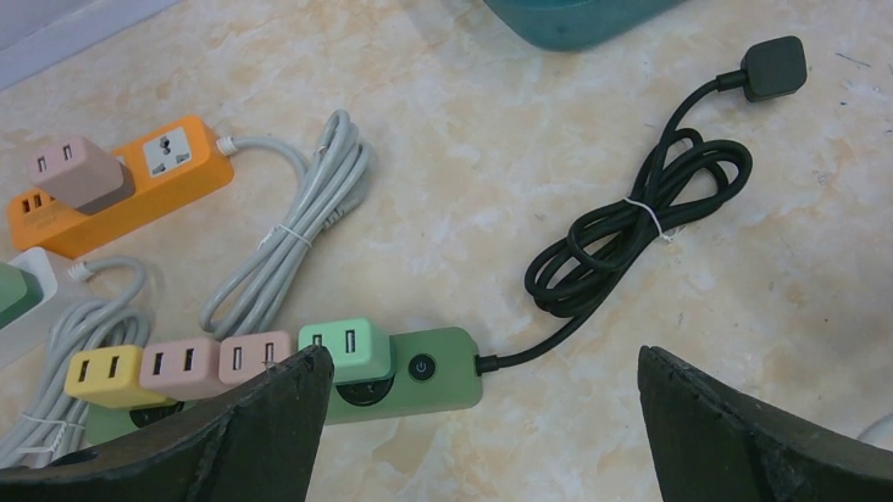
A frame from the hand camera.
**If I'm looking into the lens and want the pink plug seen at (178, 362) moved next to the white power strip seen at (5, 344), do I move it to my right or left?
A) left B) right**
B) right

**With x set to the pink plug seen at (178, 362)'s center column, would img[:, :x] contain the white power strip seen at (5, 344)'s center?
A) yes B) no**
A) yes

